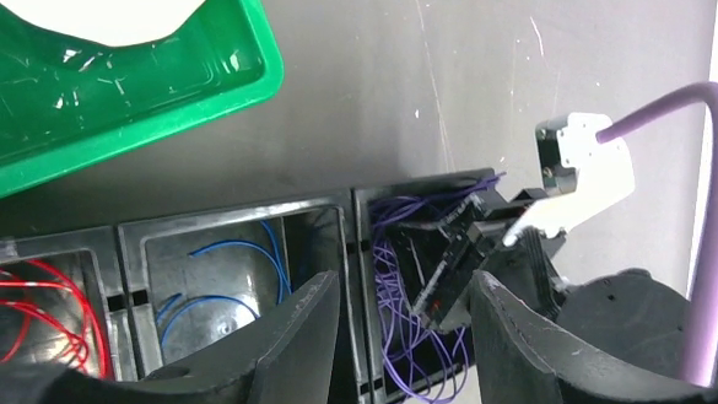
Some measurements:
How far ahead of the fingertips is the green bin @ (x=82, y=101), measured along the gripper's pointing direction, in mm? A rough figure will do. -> about 132 millimetres
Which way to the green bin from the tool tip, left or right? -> left
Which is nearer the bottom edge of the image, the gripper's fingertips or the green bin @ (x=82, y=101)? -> the gripper's fingertips
